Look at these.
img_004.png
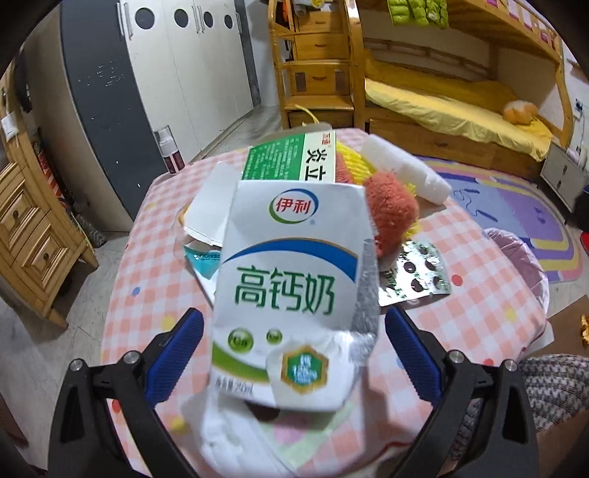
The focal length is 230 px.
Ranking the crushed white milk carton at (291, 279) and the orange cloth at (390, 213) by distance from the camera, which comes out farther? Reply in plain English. I'd go with the orange cloth.
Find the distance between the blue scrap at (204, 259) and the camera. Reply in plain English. Somewhere near 19.4 centimeters.
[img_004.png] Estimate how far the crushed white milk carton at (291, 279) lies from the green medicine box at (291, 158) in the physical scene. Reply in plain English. Estimated: 10.4 centimeters.
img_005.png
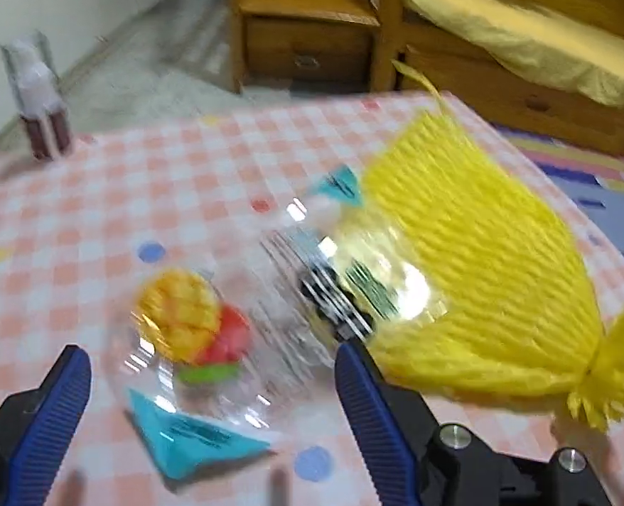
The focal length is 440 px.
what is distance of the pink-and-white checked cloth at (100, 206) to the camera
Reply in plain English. Around 24.5 centimeters.
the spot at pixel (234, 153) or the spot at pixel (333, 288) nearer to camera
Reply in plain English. The spot at pixel (333, 288).
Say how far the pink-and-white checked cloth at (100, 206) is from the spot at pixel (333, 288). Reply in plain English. I'd say 15.7 centimeters.
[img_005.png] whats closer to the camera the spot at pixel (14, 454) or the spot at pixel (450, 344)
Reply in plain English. I'd say the spot at pixel (14, 454).
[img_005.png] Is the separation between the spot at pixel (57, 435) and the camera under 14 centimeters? yes
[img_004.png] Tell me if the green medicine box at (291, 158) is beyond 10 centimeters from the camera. yes
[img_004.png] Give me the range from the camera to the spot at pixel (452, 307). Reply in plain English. It's about 14.6 centimeters away.
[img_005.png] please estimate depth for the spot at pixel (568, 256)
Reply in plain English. Roughly 19.1 centimeters.
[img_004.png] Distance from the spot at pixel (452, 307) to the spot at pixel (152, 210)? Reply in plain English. Around 39.1 centimeters, point to point.
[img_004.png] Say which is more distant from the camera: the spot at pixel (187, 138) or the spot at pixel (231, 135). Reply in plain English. My answer is the spot at pixel (231, 135).
